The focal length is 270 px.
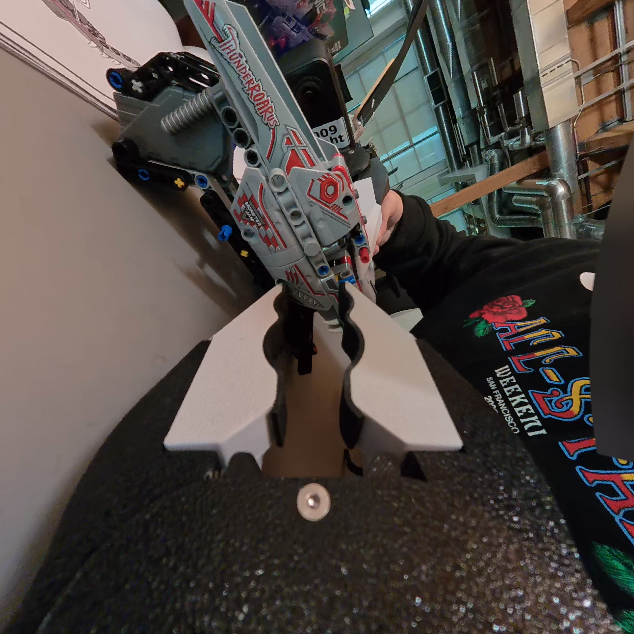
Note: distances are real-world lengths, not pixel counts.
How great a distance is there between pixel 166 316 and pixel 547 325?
12.47 inches

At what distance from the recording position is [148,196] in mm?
137

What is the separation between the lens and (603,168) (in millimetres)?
2891

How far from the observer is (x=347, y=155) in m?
0.255

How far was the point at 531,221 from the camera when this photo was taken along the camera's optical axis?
3.694 meters

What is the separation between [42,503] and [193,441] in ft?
0.146

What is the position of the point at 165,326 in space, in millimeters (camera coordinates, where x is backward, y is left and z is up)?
(-119, 67, -4)

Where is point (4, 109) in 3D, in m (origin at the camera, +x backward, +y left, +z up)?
(-0.092, 0.108, 0.071)

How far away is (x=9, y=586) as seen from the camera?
0.060 meters

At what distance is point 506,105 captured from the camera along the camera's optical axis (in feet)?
13.107

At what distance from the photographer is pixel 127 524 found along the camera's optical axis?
4.9 cm

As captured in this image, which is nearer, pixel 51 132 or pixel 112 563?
pixel 112 563

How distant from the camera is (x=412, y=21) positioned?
0.956 metres

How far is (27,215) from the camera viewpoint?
0.287 ft

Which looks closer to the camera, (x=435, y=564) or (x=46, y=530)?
(x=435, y=564)

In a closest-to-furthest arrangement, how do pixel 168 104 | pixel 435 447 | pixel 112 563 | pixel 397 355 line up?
pixel 112 563 → pixel 435 447 → pixel 397 355 → pixel 168 104

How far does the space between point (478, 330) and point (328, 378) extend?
0.171 m

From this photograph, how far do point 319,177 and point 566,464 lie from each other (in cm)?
25.1

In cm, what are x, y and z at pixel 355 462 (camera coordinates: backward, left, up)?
(-24.5, -3.5, -13.0)

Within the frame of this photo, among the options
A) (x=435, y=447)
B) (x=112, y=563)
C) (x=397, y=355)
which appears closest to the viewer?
(x=112, y=563)

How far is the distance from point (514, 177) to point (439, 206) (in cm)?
86.4

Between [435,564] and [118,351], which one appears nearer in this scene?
[435,564]

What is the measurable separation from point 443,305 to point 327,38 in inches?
14.56
